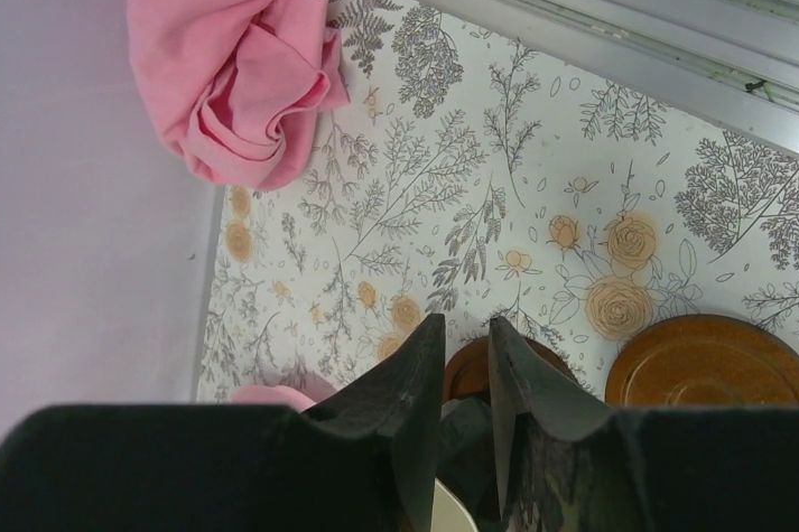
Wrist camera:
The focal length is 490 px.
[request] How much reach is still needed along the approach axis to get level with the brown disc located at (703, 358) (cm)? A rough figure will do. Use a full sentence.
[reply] The fingertips would draw even with the brown disc located at (703, 358) after a forward move of 5 cm.
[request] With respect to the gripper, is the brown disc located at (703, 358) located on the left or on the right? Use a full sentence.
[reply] Aligning the TCP with the brown disc located at (703, 358) requires a shift to the right.
